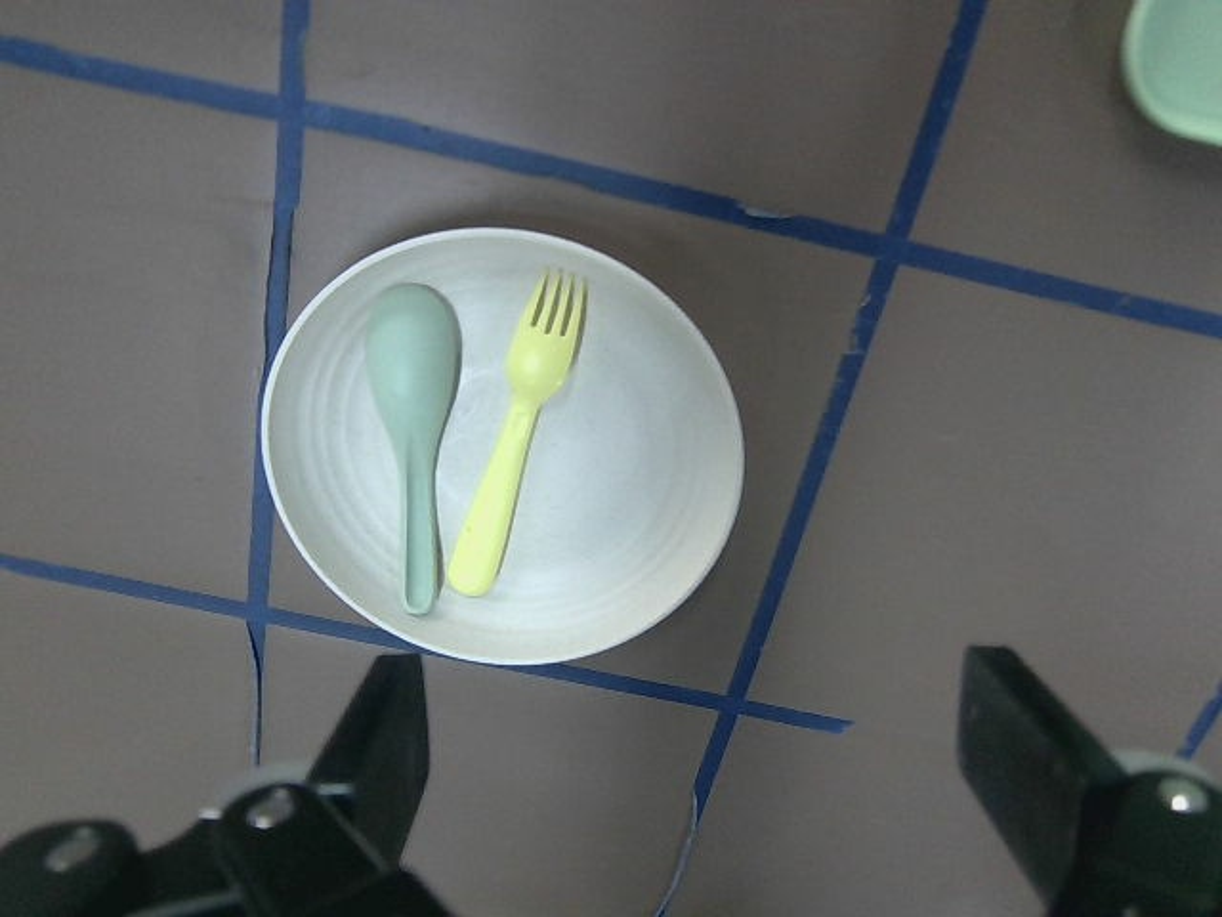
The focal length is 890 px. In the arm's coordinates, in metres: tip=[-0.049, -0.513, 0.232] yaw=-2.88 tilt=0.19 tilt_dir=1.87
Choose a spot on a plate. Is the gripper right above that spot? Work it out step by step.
Plate: pixel (634, 467)
Where the gripper would land: (660, 333)
Error right in the picture ~ -0.012 m
Error up in the picture ~ -0.064 m
Picture right, in the arm's axes = (cos(yaw), sin(yaw)) = (cos(-2.88), sin(-2.88)) = (-0.966, -0.259)
Picture up, in the arm's axes = (-sin(yaw), cos(yaw)) = (0.259, -0.966)
Move = error right * picture right + error up * picture up = -0.012 * (-0.966, -0.259) + (-0.064) * (0.259, -0.966) = (-0.005, 0.065) m
Goal = tip + move = (-0.049, -0.513) + (-0.005, 0.065) = (-0.054, -0.448) m
Length of the move = sqrt((-0.005)**2 + 0.065**2) = 0.065 m
Lined up (within 0.02 m)? 0.065 >= 0.02, so no
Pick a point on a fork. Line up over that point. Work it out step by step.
Fork: pixel (548, 325)
Where the gripper would land: (660, 333)
Error right in the picture ~ -0.045 m
Error up in the picture ~ 0.006 m
Picture right, in the arm's axes = (cos(yaw), sin(yaw)) = (cos(-2.88), sin(-2.88)) = (-0.966, -0.259)
Picture up, in the arm's axes = (-sin(yaw), cos(yaw)) = (0.259, -0.966)
Move = error right * picture right + error up * picture up = -0.045 * (-0.966, -0.259) + 0.006 * (0.259, -0.966) = (0.045, 0.006) m
Goal = tip + move = (-0.049, -0.513) + (0.045, 0.006) = (-0.004, -0.507) m
Length of the move = sqrt(0.045**2 + 0.006**2) = 0.045 m
Lined up before moving (within 0.02 m)? 0.045 >= 0.02, so no
